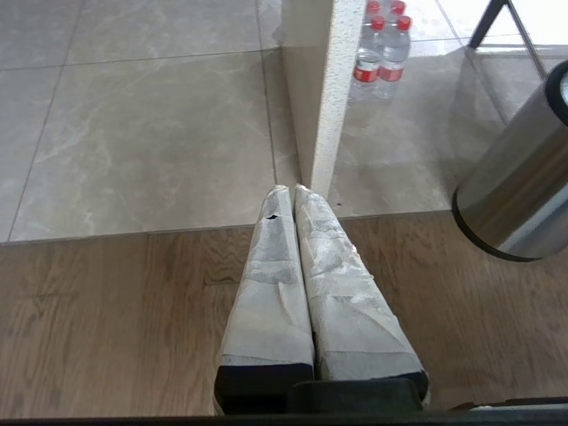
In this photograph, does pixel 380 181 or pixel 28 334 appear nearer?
pixel 28 334

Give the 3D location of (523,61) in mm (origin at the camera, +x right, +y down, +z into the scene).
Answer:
(697, -443, 1173)

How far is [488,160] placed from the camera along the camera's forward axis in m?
0.771

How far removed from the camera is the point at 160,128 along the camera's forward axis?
3.306 ft

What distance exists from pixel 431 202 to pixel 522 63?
0.605 m

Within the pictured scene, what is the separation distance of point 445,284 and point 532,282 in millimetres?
176

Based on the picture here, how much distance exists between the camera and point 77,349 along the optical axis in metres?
0.697

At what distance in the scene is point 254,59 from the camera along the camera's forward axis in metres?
1.168

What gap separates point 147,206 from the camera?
0.874 metres

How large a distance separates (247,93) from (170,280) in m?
0.581

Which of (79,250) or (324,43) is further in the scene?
(79,250)

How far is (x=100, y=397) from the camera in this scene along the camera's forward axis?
25.84 inches

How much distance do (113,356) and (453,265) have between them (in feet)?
2.299

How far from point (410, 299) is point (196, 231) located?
1.540 ft

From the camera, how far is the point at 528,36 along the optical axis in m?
1.001

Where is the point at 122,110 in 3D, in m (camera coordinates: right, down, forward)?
(-0.449, -0.285, 1.042)

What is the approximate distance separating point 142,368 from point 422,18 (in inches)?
51.36

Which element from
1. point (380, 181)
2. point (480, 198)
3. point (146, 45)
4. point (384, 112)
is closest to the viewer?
point (480, 198)

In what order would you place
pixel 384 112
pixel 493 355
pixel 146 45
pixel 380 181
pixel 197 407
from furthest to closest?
pixel 146 45, pixel 384 112, pixel 380 181, pixel 493 355, pixel 197 407

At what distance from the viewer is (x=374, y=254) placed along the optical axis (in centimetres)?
82.9

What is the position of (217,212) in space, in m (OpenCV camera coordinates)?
(-0.154, -0.001, 0.874)

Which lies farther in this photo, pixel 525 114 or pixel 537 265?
pixel 537 265

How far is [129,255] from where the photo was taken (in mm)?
805
